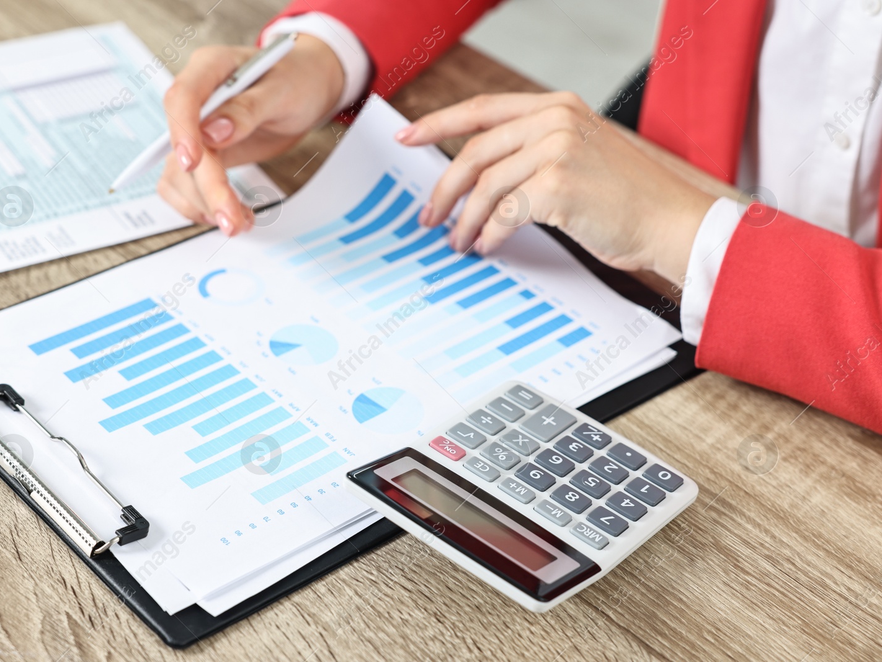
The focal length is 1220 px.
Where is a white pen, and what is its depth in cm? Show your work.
Pixel: (211, 105)
Opposite edges: (110, 190), (296, 34)
Size in the image = √((296 - 110)² + (190 - 34)²) = 243 px
Real size ≈ 12.9 cm
Distance from the camera = focal length · real size / size in the image = 1220 · 12.9 / 243 = 64.8 cm
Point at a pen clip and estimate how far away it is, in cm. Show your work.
Pixel: (259, 56)
Opposite edges: (224, 84), (298, 31)
Size in the image = √((298 - 224)² + (84 - 31)²) = 91 px
Real size ≈ 4.9 cm
Distance from the camera = focal length · real size / size in the image = 1220 · 4.9 / 91 = 65.7 cm
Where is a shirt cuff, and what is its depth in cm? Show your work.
Pixel: (706, 264)
Opposite edges: (686, 340), (726, 198)
Size in the image = √((726 - 686)² + (340 - 198)²) = 148 px
Real size ≈ 7.1 cm
Distance from the camera = focal length · real size / size in the image = 1220 · 7.1 / 148 = 58.5 cm
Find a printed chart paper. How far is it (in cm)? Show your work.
Pixel: (285, 367)
Opposite edges: (5, 433), (594, 278)
Size in the image = √((594 - 5)² + (433 - 278)²) = 609 px
Real size ≈ 27.2 cm
Distance from the camera = focal length · real size / size in the image = 1220 · 27.2 / 609 = 54.5 cm
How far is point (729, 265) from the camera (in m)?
0.572
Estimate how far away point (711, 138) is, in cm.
76.0
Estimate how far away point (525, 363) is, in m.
0.561
